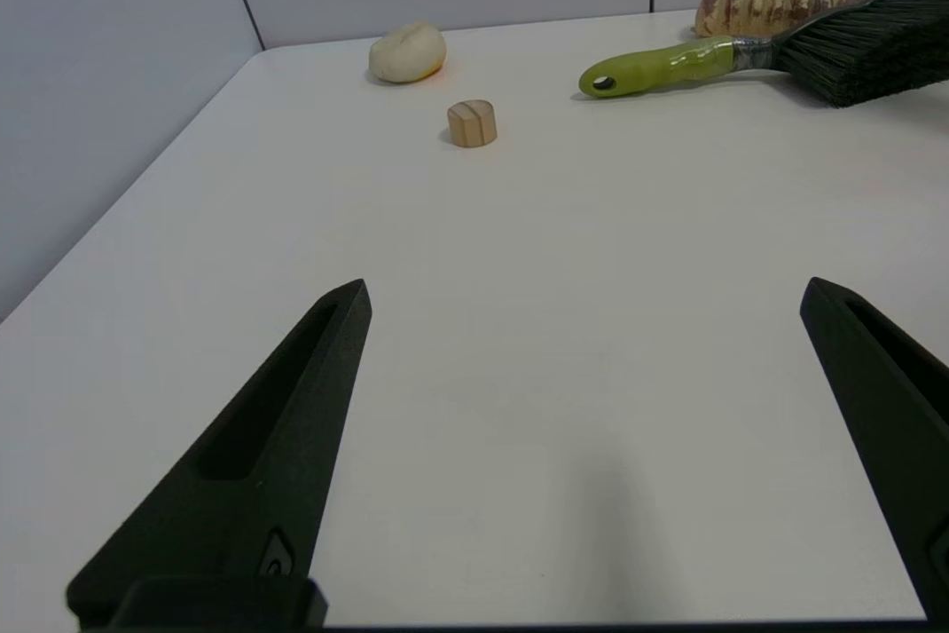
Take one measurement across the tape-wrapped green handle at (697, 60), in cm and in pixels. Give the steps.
Real span ≈ 14.6 cm
Endpoints: (579, 83), (771, 46)
Span in pixels = √((771 - 579)² + (83 - 46)²) = 196 px
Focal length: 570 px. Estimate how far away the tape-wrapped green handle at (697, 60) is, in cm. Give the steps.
Depth = focal length · real span / span in pixels = 570 · 14.6 / 196 = 42.5 cm
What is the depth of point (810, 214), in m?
0.31
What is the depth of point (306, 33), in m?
0.59
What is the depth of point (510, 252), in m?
0.31
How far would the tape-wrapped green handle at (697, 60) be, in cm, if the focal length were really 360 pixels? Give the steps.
Depth = focal length · real span / span in pixels = 360 · 14.6 / 196 = 26.8 cm
